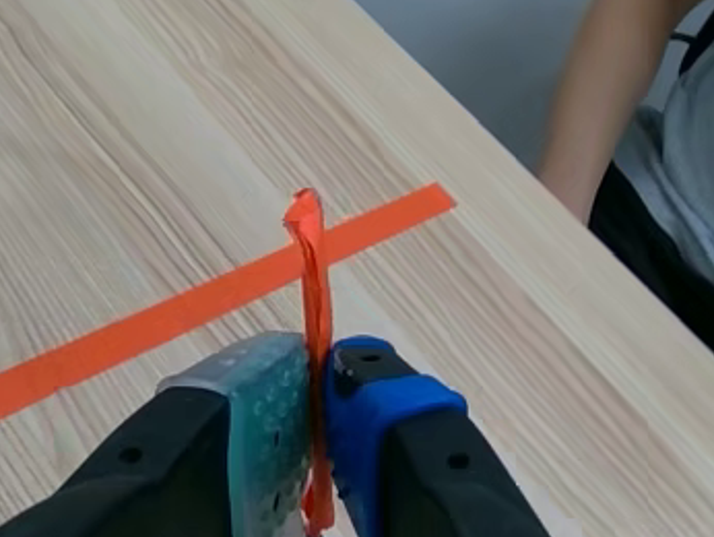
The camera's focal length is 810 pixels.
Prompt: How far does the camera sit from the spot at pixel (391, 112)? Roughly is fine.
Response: 50 centimeters

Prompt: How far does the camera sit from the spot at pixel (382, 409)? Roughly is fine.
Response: 10 centimeters

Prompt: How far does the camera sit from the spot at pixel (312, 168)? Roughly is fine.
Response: 46 centimeters

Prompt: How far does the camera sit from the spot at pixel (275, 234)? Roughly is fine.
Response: 42 centimeters

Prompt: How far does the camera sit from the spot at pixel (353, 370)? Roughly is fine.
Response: 11 centimeters

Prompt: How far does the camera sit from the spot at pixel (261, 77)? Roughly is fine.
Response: 50 centimeters

